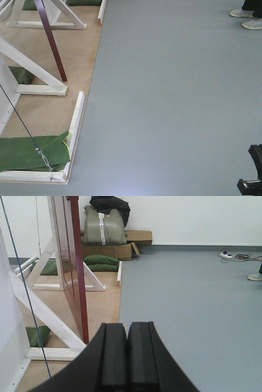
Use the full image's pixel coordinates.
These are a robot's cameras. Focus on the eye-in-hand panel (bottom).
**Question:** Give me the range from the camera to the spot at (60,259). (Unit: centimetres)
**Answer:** Approximately 189.4 cm.

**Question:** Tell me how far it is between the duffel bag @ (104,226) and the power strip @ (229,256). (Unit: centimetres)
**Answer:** Approximately 204.4 cm.

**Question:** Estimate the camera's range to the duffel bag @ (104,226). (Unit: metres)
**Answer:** Approximately 2.911 m.

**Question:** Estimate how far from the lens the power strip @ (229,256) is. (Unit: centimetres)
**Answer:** Approximately 328.4 cm.

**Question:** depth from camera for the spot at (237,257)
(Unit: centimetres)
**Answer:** Approximately 326.1 cm.

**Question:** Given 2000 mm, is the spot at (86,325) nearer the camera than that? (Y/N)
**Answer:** Y.

